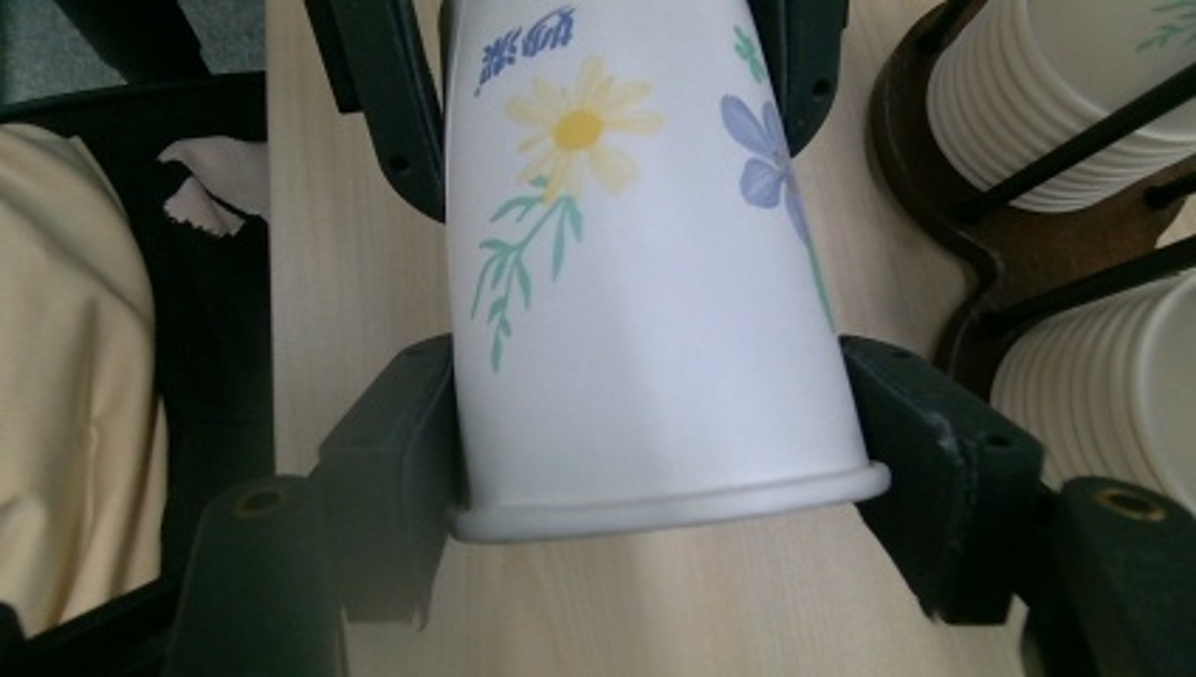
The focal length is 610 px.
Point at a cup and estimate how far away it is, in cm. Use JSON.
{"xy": [636, 238], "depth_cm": 6.4}
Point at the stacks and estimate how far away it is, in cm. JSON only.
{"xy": [1087, 97], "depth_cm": 15.7}
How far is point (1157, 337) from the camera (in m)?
0.139
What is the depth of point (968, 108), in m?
0.189
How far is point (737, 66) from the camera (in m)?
0.073
